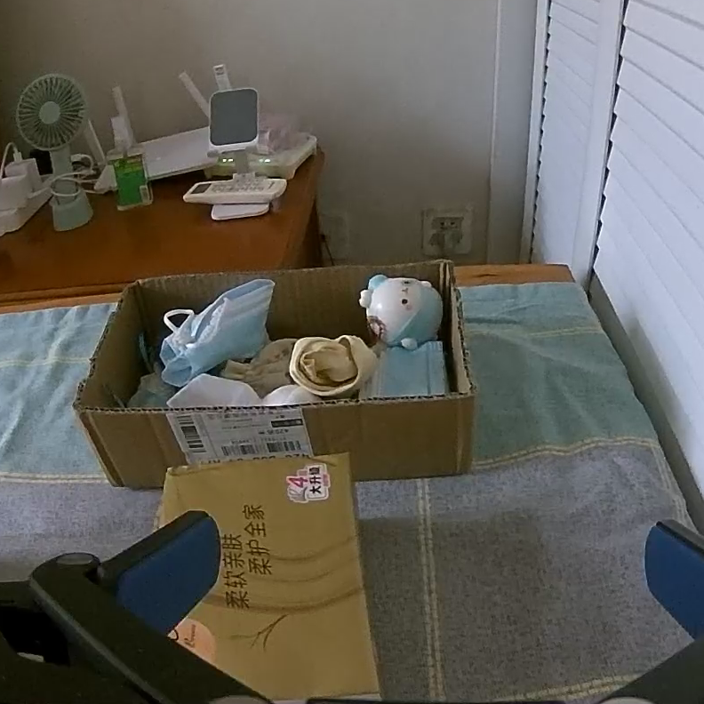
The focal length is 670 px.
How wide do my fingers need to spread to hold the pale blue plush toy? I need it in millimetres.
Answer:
52 millimeters
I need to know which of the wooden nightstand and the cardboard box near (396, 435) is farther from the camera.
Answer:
The wooden nightstand
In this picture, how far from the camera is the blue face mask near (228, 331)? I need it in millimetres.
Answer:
388 millimeters
